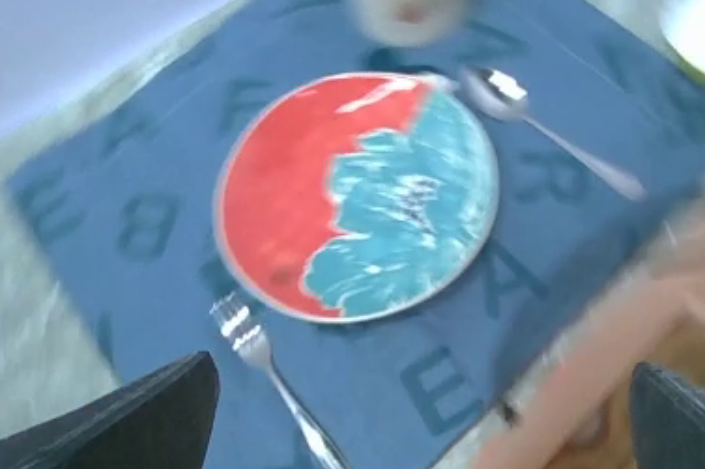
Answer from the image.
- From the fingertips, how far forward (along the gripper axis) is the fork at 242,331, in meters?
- Something like 0.240 m.
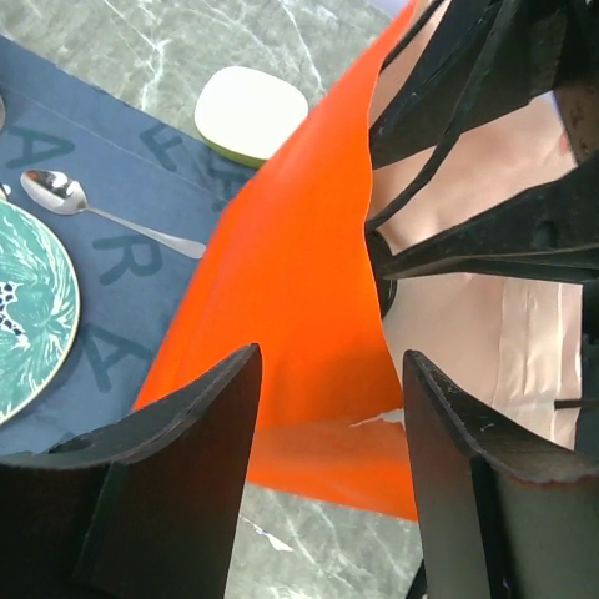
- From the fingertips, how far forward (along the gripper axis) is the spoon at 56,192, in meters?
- Something like 0.267 m.
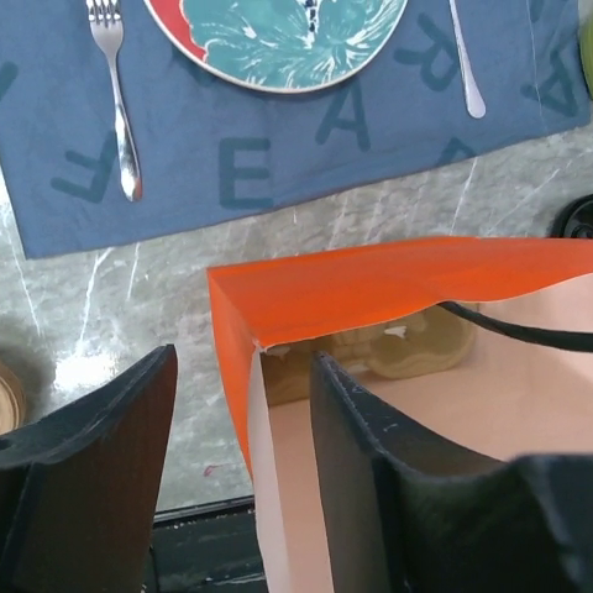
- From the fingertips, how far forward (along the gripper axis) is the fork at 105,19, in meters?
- Something like 0.301 m.
